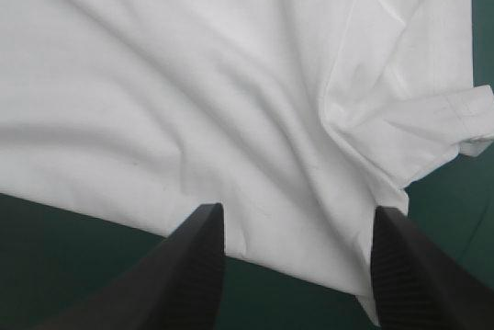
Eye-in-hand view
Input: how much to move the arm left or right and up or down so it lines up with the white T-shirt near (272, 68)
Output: Left by 1.4 centimeters; up by 0.5 centimeters.
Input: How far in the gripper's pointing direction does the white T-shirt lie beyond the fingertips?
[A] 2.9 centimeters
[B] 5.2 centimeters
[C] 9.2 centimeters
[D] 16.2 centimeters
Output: D
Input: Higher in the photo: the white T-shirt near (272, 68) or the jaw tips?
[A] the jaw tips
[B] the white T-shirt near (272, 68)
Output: B
